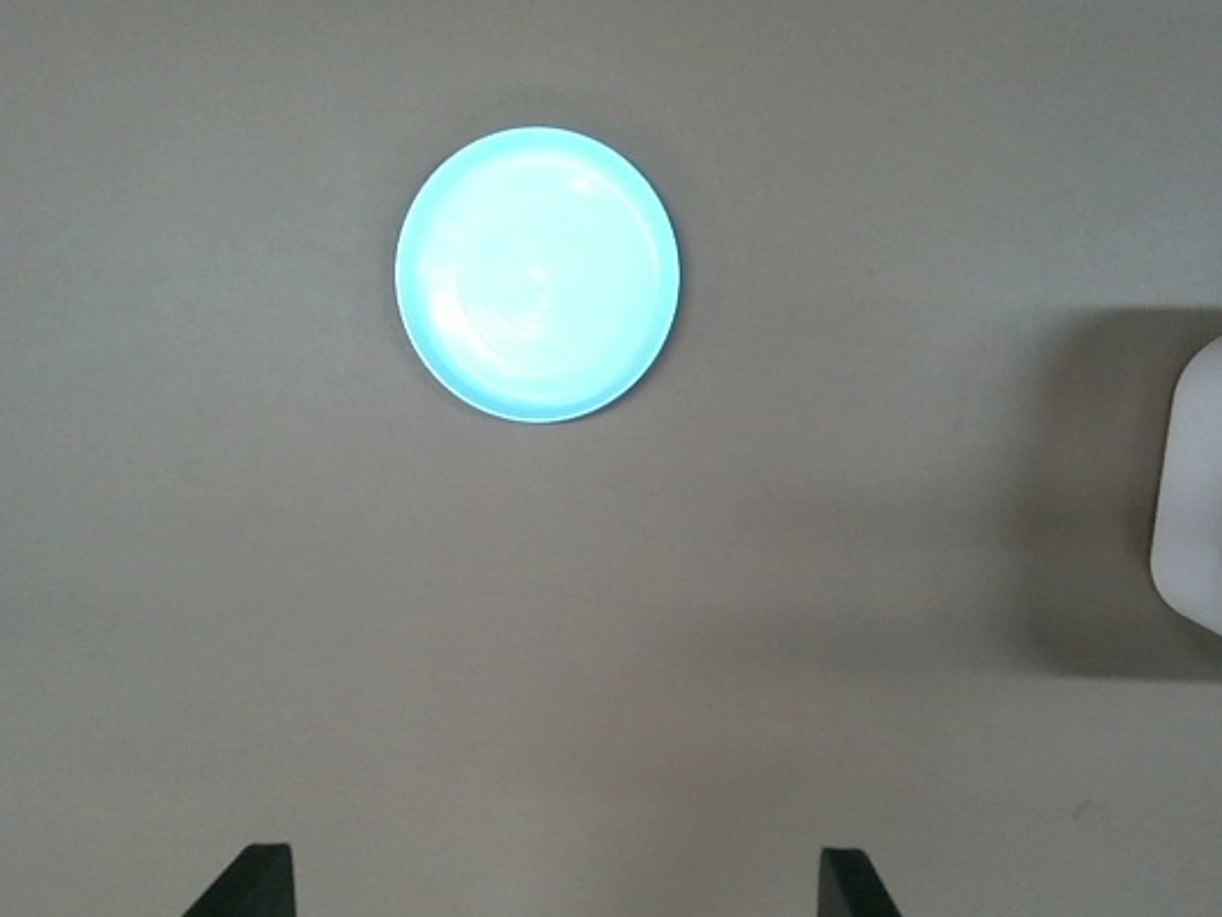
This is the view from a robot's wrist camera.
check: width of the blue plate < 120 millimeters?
no

